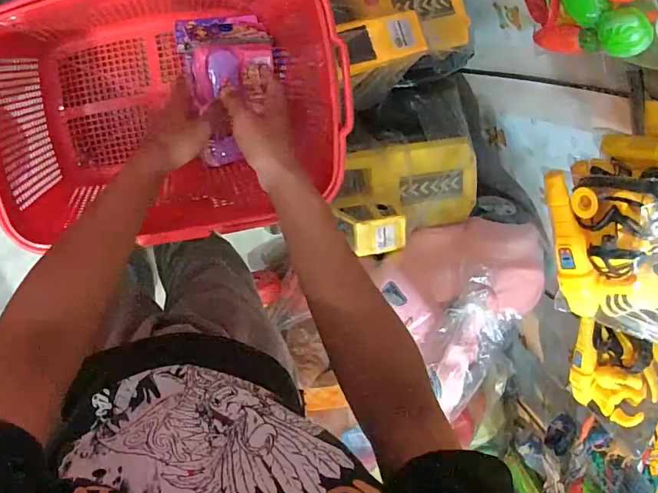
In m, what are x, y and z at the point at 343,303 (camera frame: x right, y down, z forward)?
(0.013, 0.049, 0.420)

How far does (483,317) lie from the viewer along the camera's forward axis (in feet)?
2.729

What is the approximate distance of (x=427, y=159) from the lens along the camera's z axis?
1.067 m

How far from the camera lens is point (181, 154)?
1.549ft

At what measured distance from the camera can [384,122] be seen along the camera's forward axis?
1.066m

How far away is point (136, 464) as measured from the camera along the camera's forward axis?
0.941 feet

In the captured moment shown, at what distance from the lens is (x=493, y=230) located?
1.162 m

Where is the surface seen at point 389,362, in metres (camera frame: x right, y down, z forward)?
(0.054, 0.096, 0.394)

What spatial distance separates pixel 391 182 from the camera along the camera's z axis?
106.6 centimetres

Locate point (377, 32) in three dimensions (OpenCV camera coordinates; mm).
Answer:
(111, -380, 800)

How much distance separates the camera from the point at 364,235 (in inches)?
39.33

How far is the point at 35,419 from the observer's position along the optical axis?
0.276 metres

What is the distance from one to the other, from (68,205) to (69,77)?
7.60 inches
